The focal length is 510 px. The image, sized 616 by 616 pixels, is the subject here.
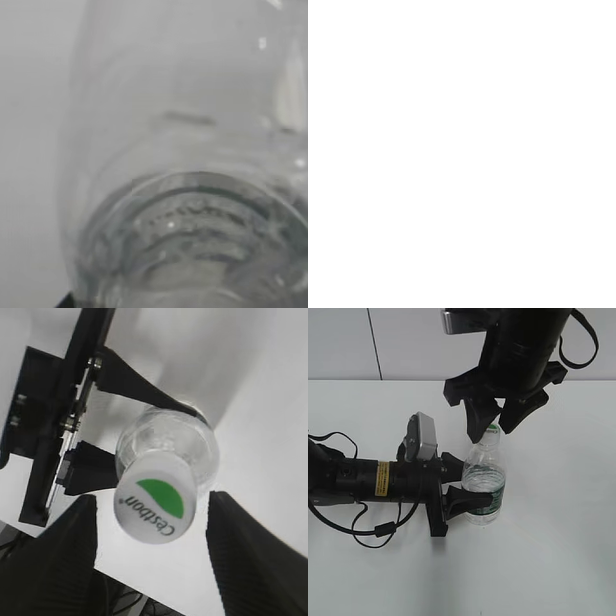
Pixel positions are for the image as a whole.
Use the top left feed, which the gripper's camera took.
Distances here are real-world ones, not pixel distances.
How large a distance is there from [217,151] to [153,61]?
0.101m

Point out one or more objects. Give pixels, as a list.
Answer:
- bottle [216,189]

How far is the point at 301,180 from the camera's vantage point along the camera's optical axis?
25.9 cm

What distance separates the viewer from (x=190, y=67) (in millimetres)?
345

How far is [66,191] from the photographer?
0.250 meters

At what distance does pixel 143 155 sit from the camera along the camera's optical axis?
267 mm

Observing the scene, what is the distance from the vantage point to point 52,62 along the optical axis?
1.179ft

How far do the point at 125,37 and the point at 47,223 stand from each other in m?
0.180

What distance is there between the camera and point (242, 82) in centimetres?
33.6

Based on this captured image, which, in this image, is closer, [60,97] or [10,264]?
[10,264]

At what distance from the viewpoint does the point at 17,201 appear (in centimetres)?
24.4

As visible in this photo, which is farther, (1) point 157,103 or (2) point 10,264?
(1) point 157,103

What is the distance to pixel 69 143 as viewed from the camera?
0.929 ft

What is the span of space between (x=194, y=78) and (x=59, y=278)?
17.2 cm

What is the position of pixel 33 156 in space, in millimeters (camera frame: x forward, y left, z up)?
(273, 61, -1)

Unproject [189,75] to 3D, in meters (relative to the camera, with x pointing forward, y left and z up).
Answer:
(0.336, -0.024, 0.051)

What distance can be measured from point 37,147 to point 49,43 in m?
0.126
